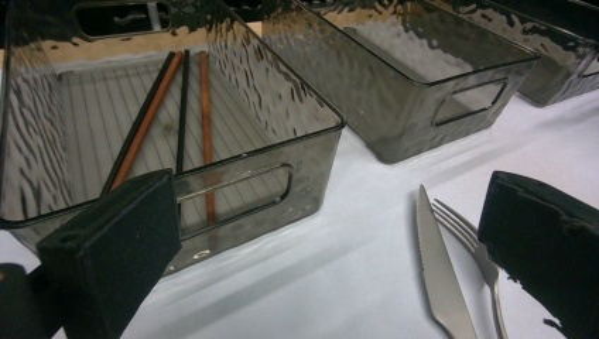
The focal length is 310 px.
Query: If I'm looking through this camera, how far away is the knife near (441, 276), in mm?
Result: 187
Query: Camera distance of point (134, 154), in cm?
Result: 23.0
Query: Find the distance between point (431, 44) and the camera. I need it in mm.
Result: 353
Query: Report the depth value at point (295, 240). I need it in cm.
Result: 20.0
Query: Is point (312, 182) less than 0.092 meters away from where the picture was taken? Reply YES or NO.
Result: NO
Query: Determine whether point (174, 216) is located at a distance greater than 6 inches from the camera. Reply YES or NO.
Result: NO
